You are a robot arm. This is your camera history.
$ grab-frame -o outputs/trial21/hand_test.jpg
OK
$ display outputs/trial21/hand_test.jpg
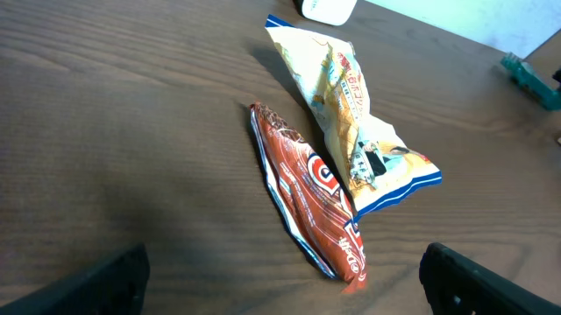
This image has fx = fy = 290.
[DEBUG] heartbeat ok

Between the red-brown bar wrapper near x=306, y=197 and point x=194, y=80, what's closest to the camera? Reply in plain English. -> The nearer to the camera, of the red-brown bar wrapper near x=306, y=197 and point x=194, y=80, is the red-brown bar wrapper near x=306, y=197.
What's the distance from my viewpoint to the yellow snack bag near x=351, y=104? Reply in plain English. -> The camera is separated from the yellow snack bag near x=351, y=104 by 24.3 cm.
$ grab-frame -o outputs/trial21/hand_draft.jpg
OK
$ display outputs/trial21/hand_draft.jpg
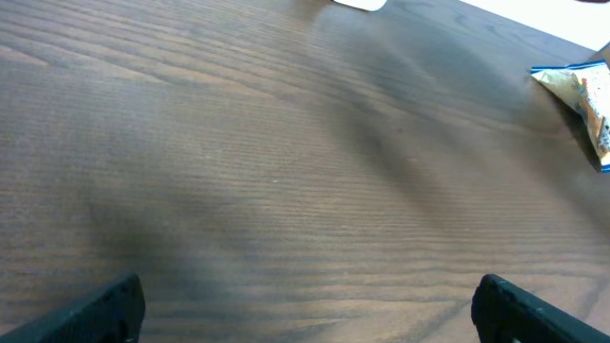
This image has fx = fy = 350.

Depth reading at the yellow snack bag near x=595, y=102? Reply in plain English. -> From the lens, the yellow snack bag near x=595, y=102 is about 47.0 cm away.
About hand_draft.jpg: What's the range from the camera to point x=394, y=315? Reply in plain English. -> Point x=394, y=315 lies at roughly 22.2 cm from the camera.
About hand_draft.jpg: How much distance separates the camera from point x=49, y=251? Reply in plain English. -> From the look of it, point x=49, y=251 is 16.7 cm from the camera.
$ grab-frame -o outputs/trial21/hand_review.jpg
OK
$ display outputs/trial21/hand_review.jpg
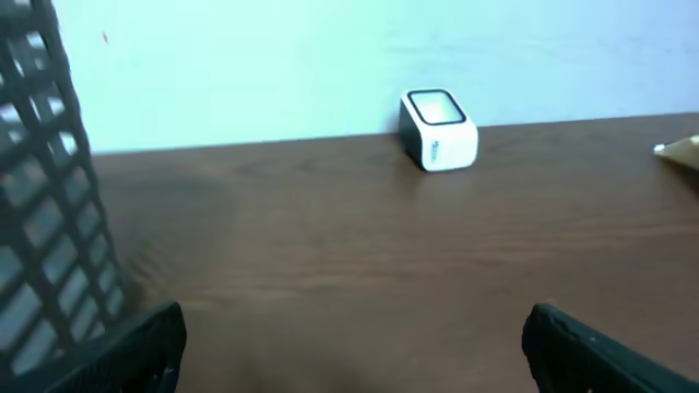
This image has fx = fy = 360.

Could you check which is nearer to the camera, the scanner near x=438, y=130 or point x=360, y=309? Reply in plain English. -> Of the scanner near x=438, y=130 and point x=360, y=309, the lower depth value goes to point x=360, y=309.
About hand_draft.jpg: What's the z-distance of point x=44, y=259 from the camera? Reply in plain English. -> From the look of it, point x=44, y=259 is 16.5 cm from the camera.
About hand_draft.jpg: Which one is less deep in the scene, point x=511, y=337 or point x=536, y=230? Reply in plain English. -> Looking at point x=511, y=337 and point x=536, y=230, what sits nearer the lens is point x=511, y=337.
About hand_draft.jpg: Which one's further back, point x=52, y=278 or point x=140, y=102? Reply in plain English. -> When point x=52, y=278 and point x=140, y=102 are compared by camera distance, the farther is point x=140, y=102.
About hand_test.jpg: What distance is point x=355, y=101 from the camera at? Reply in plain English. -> In camera coordinates, point x=355, y=101 has a depth of 24.6 cm.
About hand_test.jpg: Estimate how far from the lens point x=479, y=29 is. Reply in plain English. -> The distance from the camera to point x=479, y=29 is 72.9 cm.
